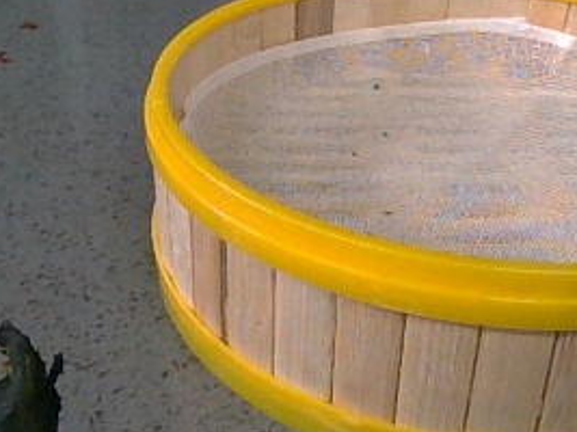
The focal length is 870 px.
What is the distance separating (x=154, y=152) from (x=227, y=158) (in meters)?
0.054

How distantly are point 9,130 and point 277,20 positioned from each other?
5.12 inches

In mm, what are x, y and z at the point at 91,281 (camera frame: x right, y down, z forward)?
(-66, 22, 294)

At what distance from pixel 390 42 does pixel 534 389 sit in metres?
0.208

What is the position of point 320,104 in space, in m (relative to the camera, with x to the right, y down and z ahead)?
(0.013, -0.044, 0.344)

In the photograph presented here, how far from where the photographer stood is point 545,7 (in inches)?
14.37

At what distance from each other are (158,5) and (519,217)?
0.317 metres

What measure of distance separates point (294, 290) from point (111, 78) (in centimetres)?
25.3

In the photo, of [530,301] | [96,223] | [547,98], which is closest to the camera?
[530,301]

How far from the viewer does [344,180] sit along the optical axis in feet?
0.975

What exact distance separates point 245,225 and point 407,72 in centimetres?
18.0

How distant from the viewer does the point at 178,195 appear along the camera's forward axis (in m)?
0.237

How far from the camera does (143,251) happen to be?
1.014 ft

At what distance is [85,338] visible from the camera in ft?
0.888

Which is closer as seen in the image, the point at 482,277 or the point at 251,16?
the point at 482,277

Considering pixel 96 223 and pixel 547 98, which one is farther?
pixel 547 98

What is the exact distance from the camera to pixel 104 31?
48.8 centimetres

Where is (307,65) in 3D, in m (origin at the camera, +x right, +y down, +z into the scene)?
(0.008, -0.063, 0.360)

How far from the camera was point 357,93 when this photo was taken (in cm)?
35.2

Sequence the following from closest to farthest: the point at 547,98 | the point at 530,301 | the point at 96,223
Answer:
the point at 530,301, the point at 96,223, the point at 547,98

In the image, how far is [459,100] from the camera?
35.2cm

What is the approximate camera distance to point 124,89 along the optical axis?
0.422 meters
